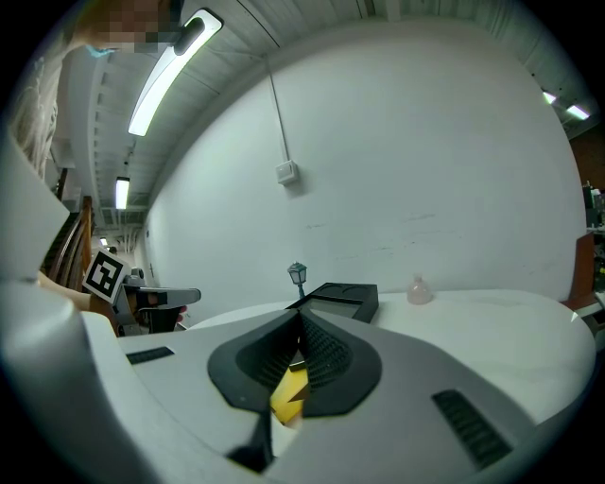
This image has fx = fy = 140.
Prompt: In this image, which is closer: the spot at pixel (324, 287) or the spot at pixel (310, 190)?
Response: the spot at pixel (324, 287)

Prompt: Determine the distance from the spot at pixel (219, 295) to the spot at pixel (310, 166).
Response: 107.7cm

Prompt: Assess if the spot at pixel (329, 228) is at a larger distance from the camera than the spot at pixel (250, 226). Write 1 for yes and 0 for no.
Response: 0

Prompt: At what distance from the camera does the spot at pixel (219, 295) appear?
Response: 96.5cm

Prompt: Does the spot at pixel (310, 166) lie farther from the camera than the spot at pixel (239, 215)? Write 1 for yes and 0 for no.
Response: 0

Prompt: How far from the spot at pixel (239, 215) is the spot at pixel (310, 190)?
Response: 45.5cm

